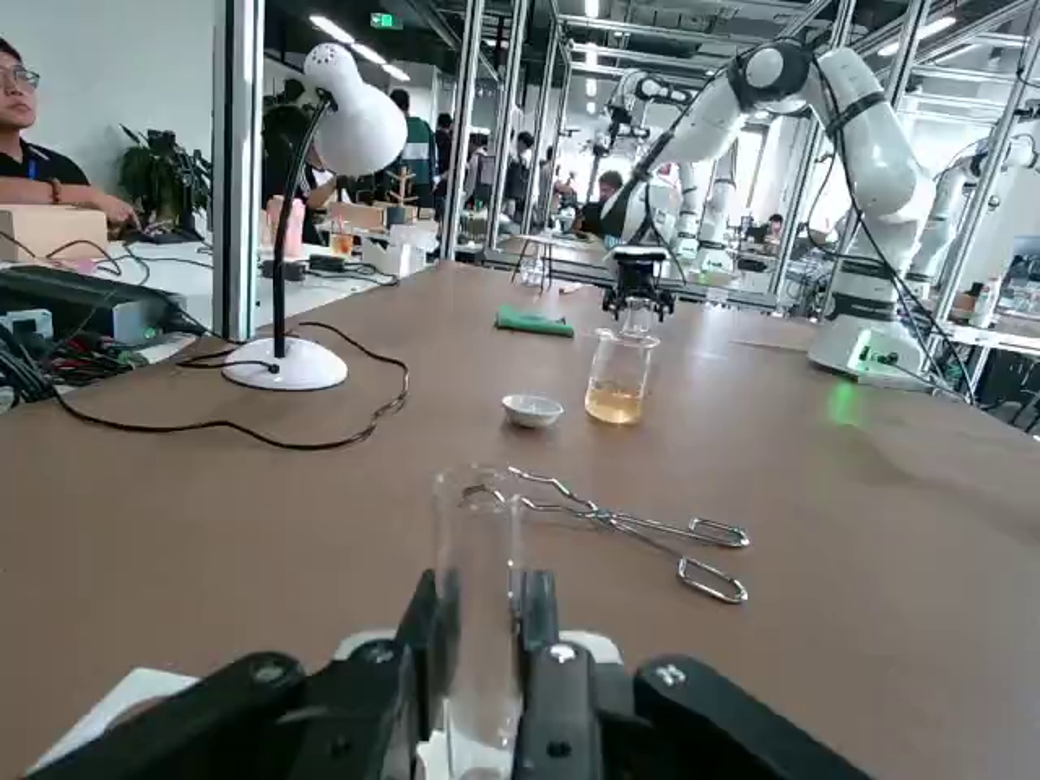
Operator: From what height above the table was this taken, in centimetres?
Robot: 23.8
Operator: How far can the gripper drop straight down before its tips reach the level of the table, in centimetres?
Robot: 14.2
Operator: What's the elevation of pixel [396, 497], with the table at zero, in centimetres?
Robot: 0.0
